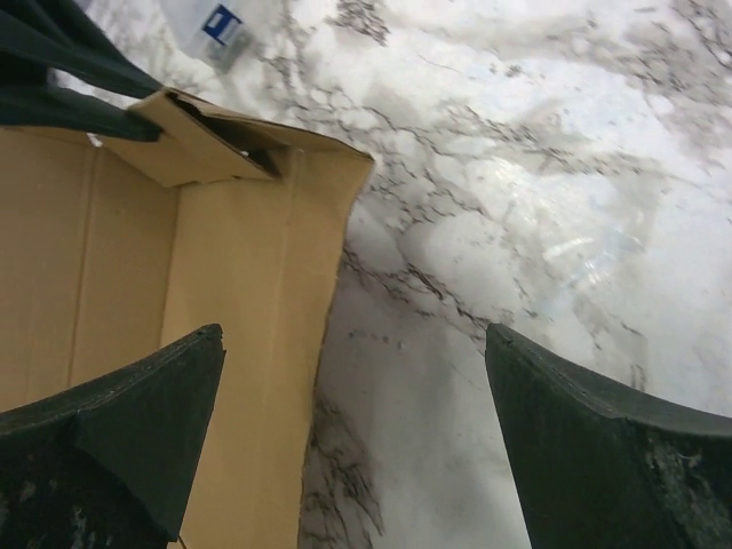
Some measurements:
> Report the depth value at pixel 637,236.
20.0 cm
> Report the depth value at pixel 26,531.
6.7 cm
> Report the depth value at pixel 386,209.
28.1 cm
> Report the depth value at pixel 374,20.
32.1 cm
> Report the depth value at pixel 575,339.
20.6 cm
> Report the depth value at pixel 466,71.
26.9 cm
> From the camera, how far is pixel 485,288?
23.6 cm
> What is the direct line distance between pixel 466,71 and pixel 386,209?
9.6 cm
